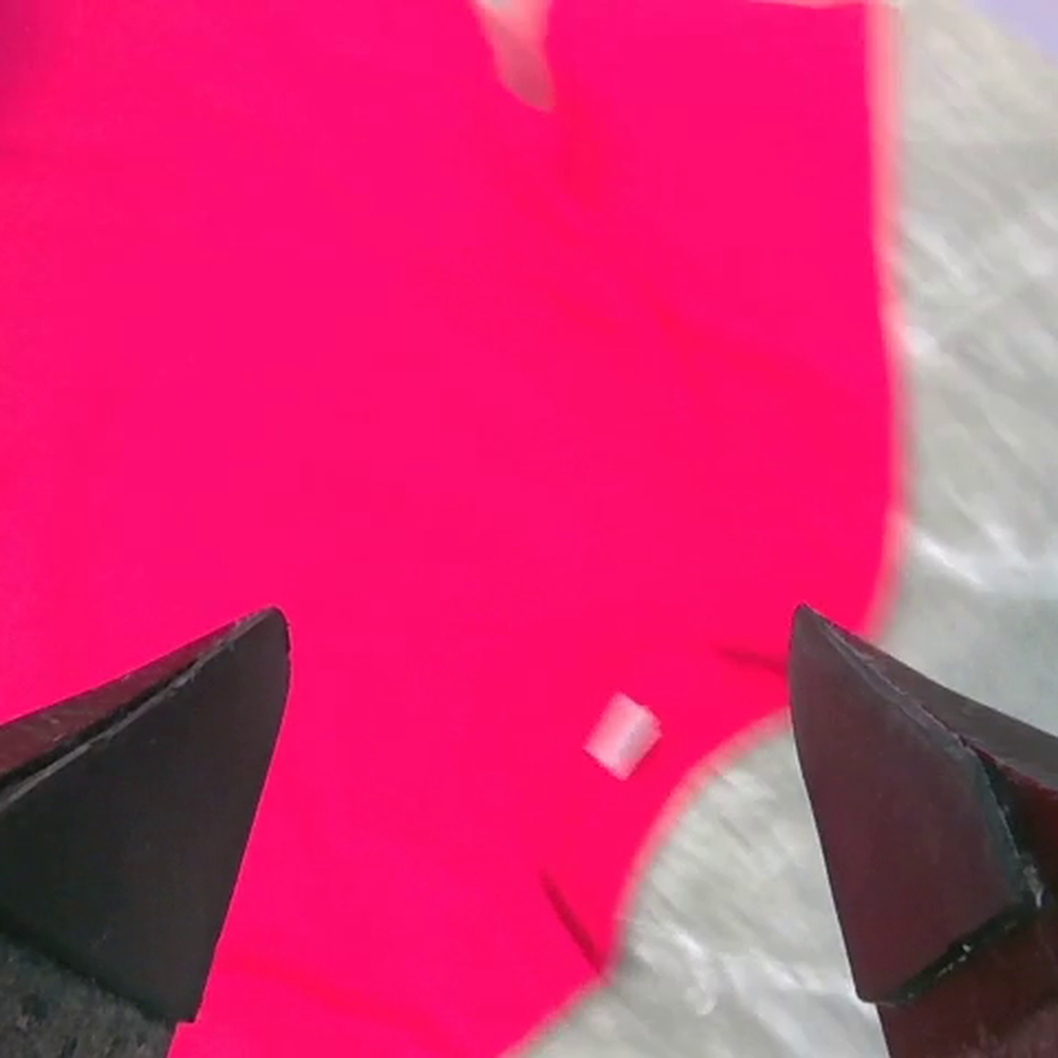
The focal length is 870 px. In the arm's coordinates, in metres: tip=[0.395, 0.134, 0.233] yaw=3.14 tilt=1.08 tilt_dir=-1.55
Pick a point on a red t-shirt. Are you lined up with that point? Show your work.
Red t-shirt: pixel (241, 309)
Where the gripper would land if lowered straight down: (584, 675)
Error right in the picture ≈ -0.155 m
Error up in the picture ≈ 0.164 m
Picture right, in the arm's axes = (cos(yaw), sin(yaw)) = (cos(3.14), sin(3.14)) = (-1.000, 0.002)
Picture up, in the arm's axes = (-sin(yaw), cos(yaw)) = (-0.002, -1.000)
Move = error right * picture right + error up * picture up = -0.155 * (-1.000, 0.002) + 0.164 * (-0.002, -1.000) = (0.155, -0.164) m
Goal = tip + move = (0.395, 0.134) + (0.155, -0.164) = (0.550, -0.030) m
Length of the move = sqrt(0.155^2 + (-0.164)^2) = 0.226 m
Lined up (within 0.02 m)? 0.226 >= 0.02, so no
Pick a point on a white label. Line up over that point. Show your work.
White label: pixel (627, 732)
Where the gripper would land if lowered straight down: (584, 675)
Error right in the picture ≈ 0.017 m
Error up in the picture ≈ -0.023 m
Picture right, in the arm's axes = (cos(yaw), sin(yaw)) = (cos(3.14), sin(3.14)) = (-1.000, 0.002)
Picture up, in the arm's axes = (-sin(yaw), cos(yaw)) = (-0.002, -1.000)
Move = error right * picture right + error up * picture up = 0.017 * (-1.000, 0.002) + (-0.023) * (-0.002, -1.000) = (-0.017, 0.023) m
Goal = tip + move = (0.395, 0.134) + (-0.017, 0.023) = (0.378, 0.157) m
Length of the move = sqrt((-0.017)^2 + 0.023^2) = 0.029 m
Lined up before moving (within 0.02 m)? 0.029 >= 0.02, so no
